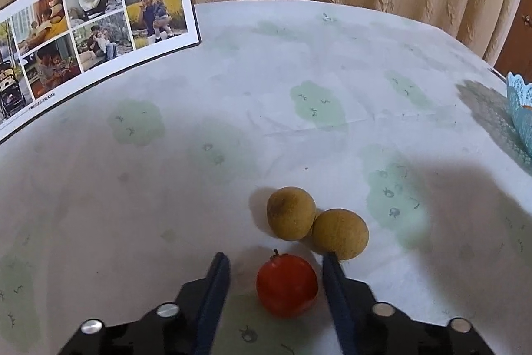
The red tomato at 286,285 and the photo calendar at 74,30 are 311 millimetres apart.
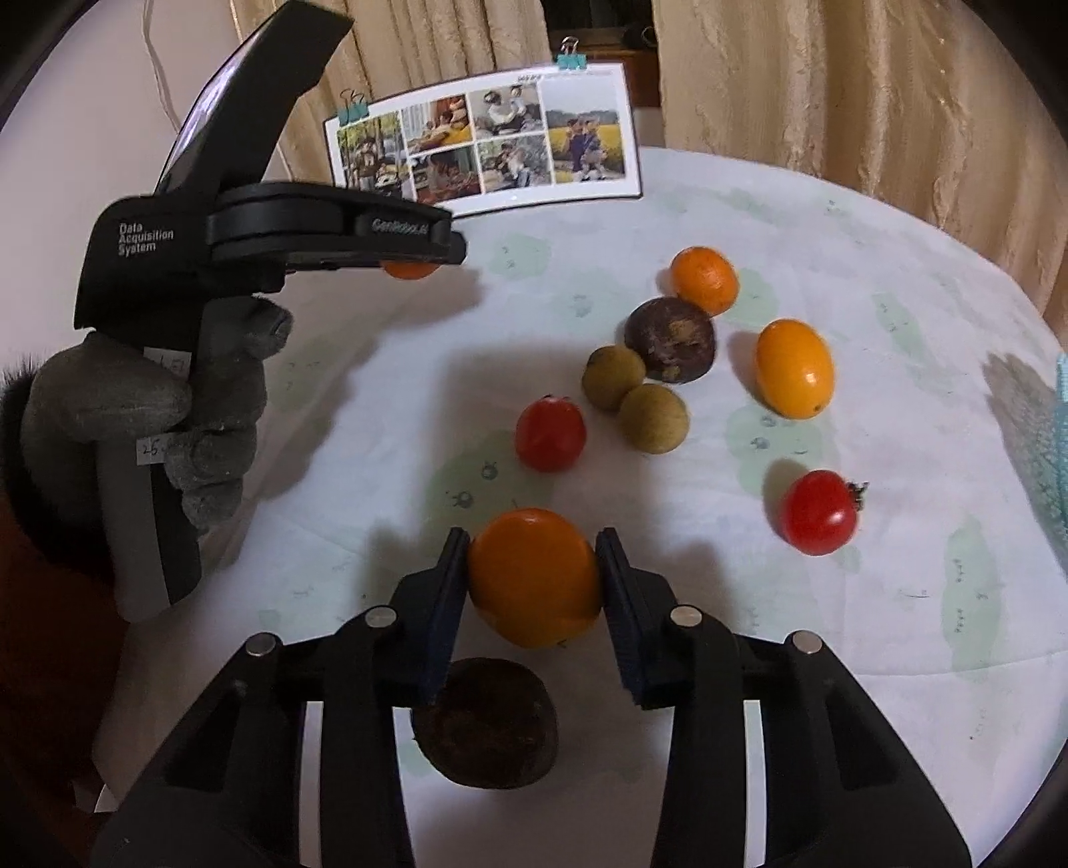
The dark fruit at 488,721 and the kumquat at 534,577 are 39 millimetres apart.
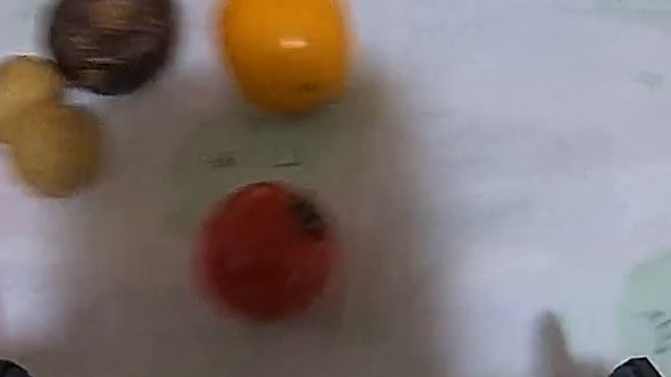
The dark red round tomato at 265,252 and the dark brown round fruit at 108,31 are 97 millimetres apart.
